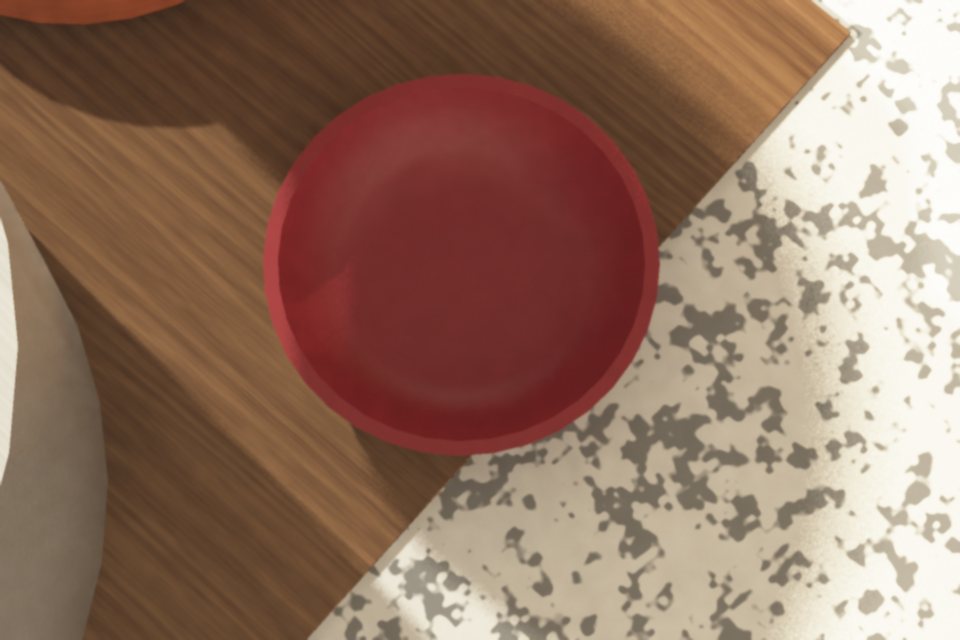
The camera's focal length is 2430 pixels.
Input: Depth estimate for the spot at (383, 184), please. In cm, please. Return JSON.
Output: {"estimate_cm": 51.2}
Input: What margin of depth does the spot at (915, 619) have over the spot at (25, 470), in cm? Return JSON.
Output: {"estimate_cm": 9.4}
Input: Is the bowl @ (461, 264) nearer to the camera than the spot at (22, 599), or the other way round? Return JSON.
Output: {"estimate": "spot at (22, 599)"}
Input: Need depth of the spot at (157, 447) from the camera. In cm, please. Return JSON.
Output: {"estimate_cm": 50.4}
